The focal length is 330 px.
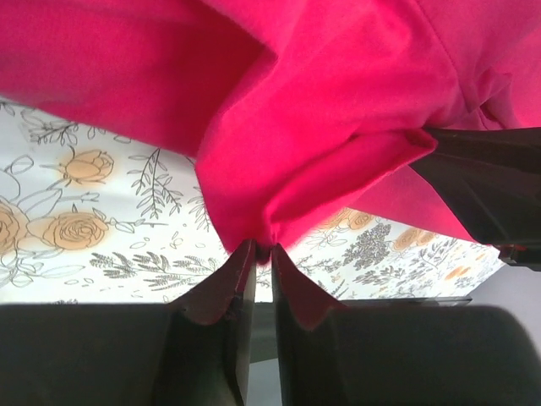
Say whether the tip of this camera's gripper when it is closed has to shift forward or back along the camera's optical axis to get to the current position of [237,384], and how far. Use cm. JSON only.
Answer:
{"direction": "back", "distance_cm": 8.2}

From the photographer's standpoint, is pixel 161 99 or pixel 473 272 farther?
pixel 473 272

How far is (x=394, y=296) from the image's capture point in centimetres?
48.8

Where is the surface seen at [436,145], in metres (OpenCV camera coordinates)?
(0.103, -0.036, 0.197)

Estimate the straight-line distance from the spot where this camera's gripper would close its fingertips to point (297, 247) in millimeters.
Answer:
125

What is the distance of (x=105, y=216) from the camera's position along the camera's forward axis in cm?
16.7

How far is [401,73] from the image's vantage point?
0.547ft

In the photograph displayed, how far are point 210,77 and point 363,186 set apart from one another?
0.318ft

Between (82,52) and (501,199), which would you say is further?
(501,199)

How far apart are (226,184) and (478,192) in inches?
5.96

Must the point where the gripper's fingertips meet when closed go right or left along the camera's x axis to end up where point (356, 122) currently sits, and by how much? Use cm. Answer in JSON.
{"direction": "right", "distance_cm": 5.1}

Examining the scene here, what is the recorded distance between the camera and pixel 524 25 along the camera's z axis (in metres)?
0.182

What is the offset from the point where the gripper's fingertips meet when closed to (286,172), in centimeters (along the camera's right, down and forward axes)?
(1.3, -3.5, 2.1)

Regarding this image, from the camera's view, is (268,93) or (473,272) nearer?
(268,93)

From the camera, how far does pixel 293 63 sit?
135 mm

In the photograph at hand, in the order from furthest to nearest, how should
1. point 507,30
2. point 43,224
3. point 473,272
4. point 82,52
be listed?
point 473,272
point 507,30
point 43,224
point 82,52

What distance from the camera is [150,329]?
0.104 ft

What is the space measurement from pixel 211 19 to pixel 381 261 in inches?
12.68

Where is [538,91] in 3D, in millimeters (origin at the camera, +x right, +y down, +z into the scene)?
(204, -85, 243)

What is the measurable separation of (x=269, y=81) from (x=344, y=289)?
0.983 ft

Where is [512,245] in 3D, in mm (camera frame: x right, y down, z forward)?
(152, 24, 200)

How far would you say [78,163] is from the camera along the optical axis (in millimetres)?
142

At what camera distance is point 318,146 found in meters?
0.176

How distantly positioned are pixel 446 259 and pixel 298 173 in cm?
40.3

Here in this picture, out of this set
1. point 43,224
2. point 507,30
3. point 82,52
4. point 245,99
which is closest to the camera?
point 82,52

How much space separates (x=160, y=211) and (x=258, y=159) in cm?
6.4

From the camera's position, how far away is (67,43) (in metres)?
0.108
